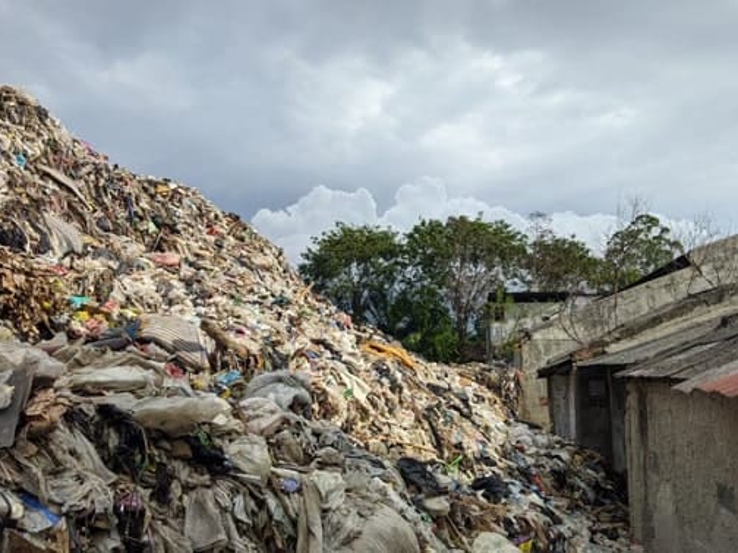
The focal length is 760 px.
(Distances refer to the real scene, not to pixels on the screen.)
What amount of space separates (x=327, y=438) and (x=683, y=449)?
2997 millimetres

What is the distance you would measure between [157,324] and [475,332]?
62.3ft

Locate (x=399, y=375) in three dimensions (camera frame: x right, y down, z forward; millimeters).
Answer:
(438, 1451, 11223)

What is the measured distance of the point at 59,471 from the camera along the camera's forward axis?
13.5 feet

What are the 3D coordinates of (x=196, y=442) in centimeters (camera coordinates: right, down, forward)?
(-113, 109, 497)

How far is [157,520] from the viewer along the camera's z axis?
174 inches

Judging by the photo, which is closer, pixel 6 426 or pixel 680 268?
pixel 6 426

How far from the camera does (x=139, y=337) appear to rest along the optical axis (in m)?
7.27

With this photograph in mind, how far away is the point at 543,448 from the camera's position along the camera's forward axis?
12.9 metres

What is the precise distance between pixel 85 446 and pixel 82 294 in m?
4.35

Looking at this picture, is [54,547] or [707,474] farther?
[707,474]

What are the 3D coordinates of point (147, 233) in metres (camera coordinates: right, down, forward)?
(-3.55, -0.69, 12.13)

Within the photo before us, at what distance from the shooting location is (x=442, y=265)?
85.5 feet

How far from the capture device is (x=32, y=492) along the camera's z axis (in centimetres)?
386

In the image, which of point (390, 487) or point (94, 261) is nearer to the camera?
point (390, 487)

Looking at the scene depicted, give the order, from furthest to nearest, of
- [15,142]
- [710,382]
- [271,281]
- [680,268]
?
1. [680,268]
2. [271,281]
3. [15,142]
4. [710,382]

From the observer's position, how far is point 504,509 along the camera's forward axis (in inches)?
307

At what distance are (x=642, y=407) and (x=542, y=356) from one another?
33.6 feet

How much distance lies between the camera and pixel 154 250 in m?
11.9

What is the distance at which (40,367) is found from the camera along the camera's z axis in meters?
4.56

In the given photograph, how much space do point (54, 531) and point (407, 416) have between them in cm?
662

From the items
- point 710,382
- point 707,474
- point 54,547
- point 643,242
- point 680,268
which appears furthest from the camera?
point 643,242

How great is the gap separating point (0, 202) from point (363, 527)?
6.53 m
